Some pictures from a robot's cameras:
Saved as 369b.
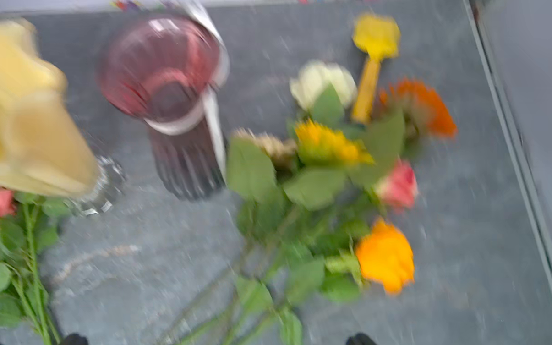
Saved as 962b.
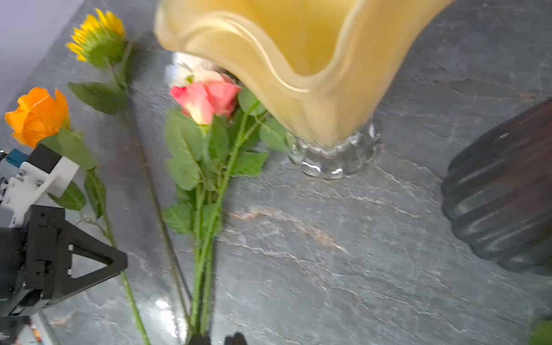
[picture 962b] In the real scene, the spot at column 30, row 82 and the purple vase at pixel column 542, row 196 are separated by 67.1 cm, point to point.
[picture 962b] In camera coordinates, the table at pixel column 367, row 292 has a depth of 29.7 cm.
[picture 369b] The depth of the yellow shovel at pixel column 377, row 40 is 51.3 cm.
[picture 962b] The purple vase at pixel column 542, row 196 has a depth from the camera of 19.7 cm.
